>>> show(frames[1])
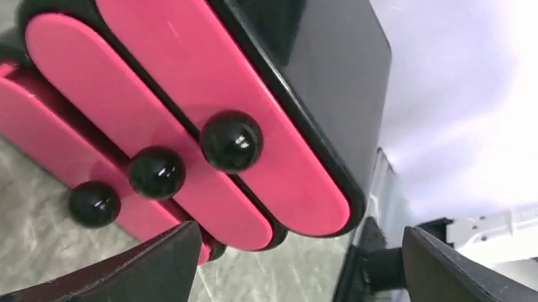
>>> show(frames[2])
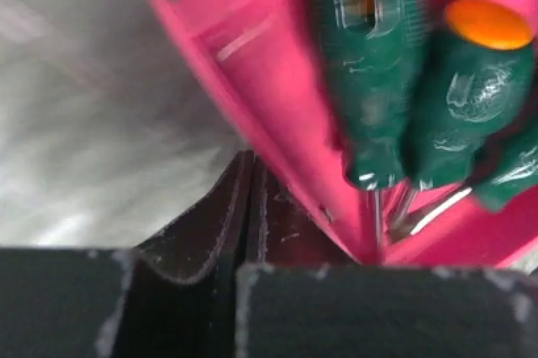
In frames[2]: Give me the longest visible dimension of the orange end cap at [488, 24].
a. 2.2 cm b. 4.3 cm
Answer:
a
